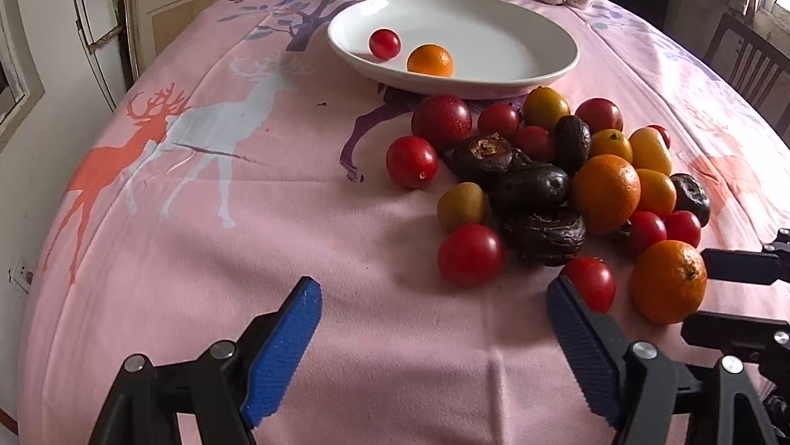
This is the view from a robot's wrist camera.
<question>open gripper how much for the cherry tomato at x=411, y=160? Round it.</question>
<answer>About 3 centimetres.</answer>
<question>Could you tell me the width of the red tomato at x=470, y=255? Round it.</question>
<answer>About 3 centimetres.</answer>
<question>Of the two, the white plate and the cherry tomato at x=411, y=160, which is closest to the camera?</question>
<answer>The cherry tomato.</answer>
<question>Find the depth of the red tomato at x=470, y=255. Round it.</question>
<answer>About 15 centimetres.</answer>
